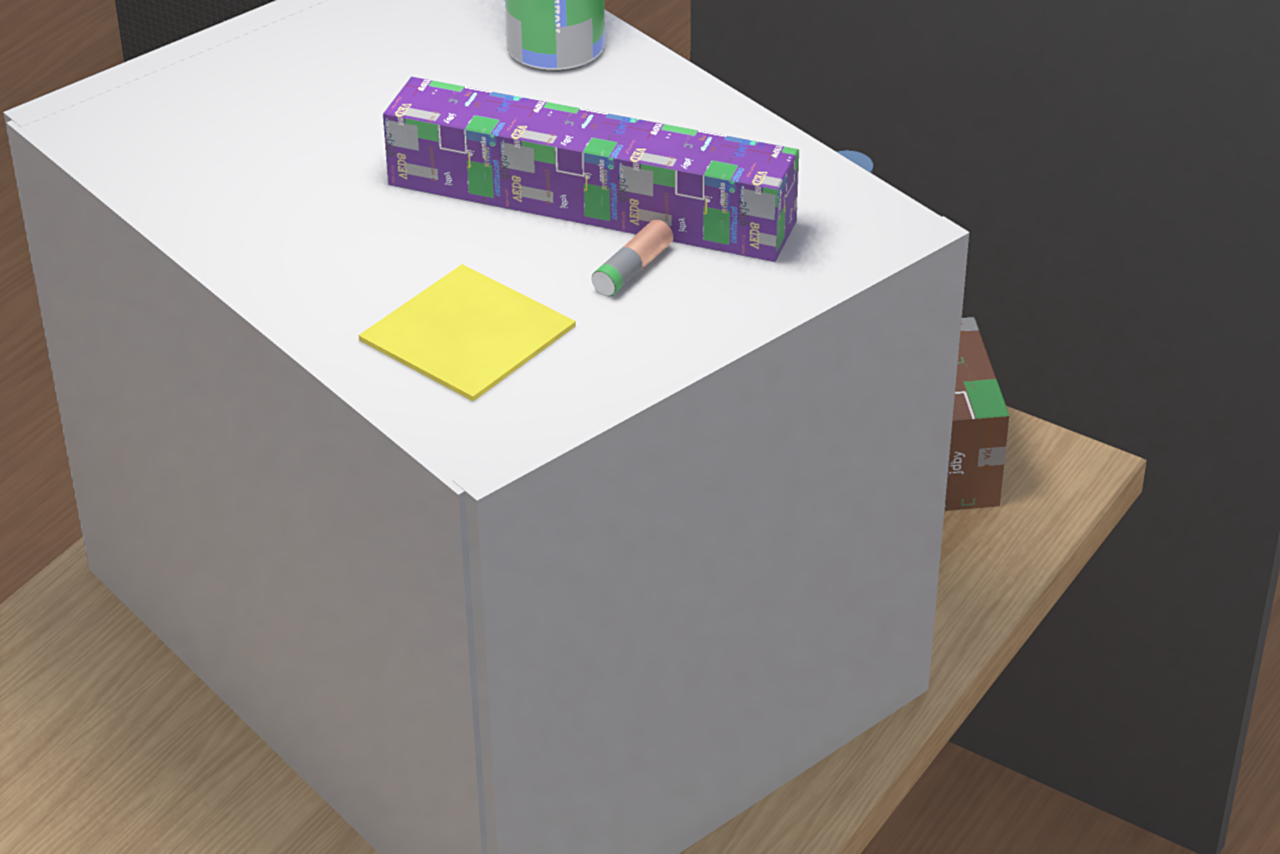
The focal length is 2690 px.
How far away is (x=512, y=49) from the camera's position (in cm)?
143.0

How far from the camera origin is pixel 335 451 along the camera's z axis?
4.099 ft

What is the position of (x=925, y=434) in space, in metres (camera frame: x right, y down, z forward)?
(0.147, 0.004, 1.380)

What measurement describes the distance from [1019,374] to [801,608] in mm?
744

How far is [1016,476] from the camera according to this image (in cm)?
165.8

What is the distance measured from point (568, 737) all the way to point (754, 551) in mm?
130

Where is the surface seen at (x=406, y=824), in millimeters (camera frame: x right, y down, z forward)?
(-120, 204, 1379)

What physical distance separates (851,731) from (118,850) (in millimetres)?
402

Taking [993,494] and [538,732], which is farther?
[993,494]

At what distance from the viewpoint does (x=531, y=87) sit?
55.83 inches

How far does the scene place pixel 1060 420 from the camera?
6.849ft

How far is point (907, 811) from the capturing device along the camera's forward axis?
2.309 metres

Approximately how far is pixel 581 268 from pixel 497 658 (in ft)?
0.645

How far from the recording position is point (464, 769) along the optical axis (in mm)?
1291

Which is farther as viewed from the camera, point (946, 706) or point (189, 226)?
point (946, 706)

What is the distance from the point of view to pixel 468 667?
123.7 cm

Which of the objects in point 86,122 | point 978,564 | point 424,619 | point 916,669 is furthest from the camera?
point 978,564
